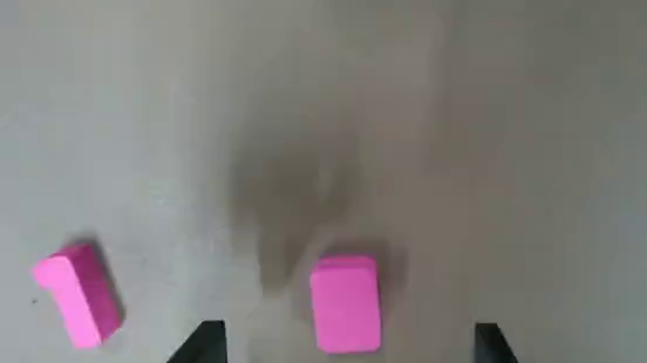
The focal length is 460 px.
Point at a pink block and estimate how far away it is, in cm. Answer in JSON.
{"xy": [72, 272], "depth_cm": 16.3}
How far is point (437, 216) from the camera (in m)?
0.166
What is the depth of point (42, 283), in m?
0.164
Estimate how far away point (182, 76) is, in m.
0.157
